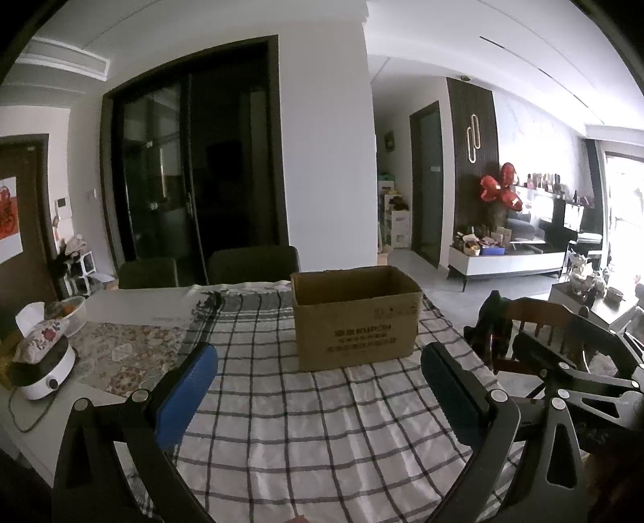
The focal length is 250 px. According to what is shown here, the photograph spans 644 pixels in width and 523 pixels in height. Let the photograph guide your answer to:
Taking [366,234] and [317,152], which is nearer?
[317,152]

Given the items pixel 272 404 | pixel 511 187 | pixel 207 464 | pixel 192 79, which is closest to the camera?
pixel 207 464

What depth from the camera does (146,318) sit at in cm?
65.4

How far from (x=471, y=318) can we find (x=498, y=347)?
1479 millimetres

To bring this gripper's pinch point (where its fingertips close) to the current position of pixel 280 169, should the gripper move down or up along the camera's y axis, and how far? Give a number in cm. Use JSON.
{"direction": "up", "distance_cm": 68.3}

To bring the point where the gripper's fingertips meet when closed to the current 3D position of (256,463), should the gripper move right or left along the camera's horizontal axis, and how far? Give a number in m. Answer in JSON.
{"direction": "left", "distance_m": 0.088}

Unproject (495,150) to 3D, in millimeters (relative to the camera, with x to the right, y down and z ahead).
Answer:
(2008, -1402, 2025)

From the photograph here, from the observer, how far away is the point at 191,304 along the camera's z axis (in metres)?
0.74

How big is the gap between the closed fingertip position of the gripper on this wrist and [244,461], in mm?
289

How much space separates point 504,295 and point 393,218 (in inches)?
80.44

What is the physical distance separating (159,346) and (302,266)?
121.5 cm

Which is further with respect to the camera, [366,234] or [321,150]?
[366,234]

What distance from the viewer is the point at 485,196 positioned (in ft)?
7.00

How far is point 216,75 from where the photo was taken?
1.26m

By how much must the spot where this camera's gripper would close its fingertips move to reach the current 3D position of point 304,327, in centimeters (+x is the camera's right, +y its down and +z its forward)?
(-2.5, 5.6, 27.8)

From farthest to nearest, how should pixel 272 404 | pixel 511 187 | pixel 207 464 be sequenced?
pixel 511 187, pixel 272 404, pixel 207 464

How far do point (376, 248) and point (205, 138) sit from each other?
1.46 m

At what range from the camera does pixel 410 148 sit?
10.472ft

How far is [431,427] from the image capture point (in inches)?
11.79

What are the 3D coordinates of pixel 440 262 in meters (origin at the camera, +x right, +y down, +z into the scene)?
(1.475, -0.143, 2.771)

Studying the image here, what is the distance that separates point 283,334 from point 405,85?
10.651 ft

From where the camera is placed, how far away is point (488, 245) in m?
2.09

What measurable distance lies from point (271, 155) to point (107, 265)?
1678 mm

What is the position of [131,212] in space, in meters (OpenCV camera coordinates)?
(-1.538, -0.501, 1.553)

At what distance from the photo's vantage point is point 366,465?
258 mm

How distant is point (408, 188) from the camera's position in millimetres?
3517
